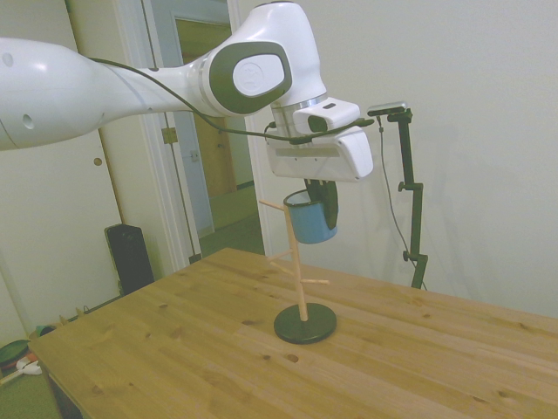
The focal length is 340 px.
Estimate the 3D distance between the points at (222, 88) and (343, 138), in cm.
16.8
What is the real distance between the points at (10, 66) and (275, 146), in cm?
36.2
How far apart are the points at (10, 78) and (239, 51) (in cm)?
23.2
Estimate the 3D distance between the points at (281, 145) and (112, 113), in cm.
25.3
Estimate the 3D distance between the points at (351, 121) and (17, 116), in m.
0.381
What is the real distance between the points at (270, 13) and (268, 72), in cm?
7.9
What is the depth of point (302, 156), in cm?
54.5
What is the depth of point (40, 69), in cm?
33.1
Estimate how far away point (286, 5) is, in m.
0.442
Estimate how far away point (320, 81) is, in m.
0.488
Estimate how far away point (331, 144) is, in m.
0.490
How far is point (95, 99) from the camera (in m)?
0.386
